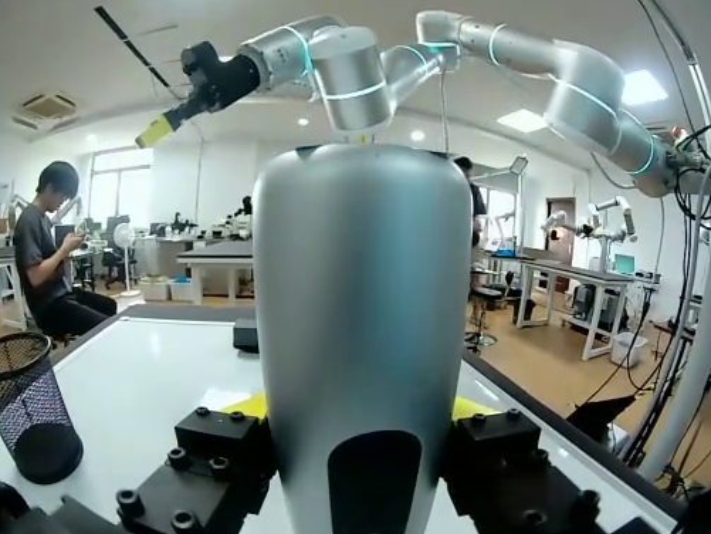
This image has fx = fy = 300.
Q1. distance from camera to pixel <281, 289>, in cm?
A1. 6.7 cm

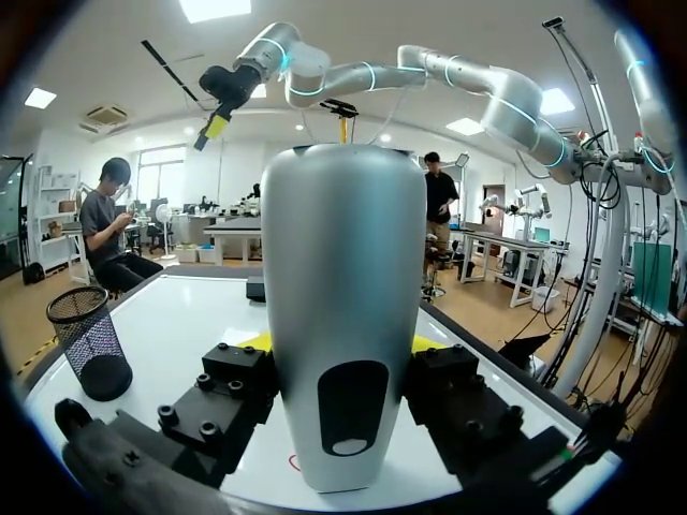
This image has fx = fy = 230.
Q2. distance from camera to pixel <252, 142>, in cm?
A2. 443.1 cm

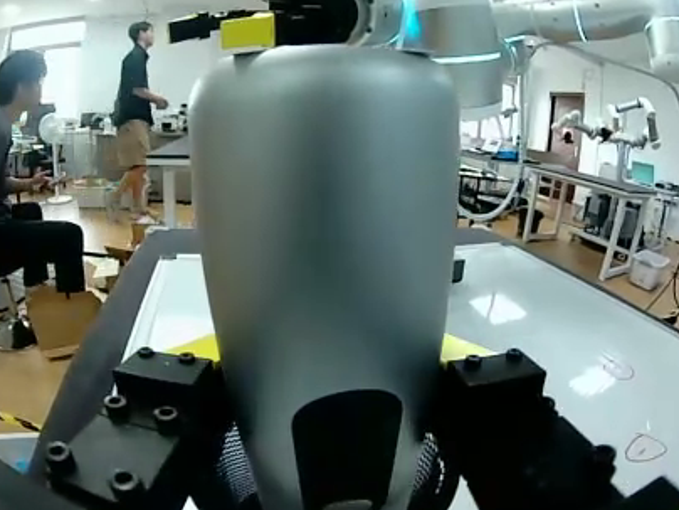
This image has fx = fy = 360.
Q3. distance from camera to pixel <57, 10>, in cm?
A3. 281.9 cm

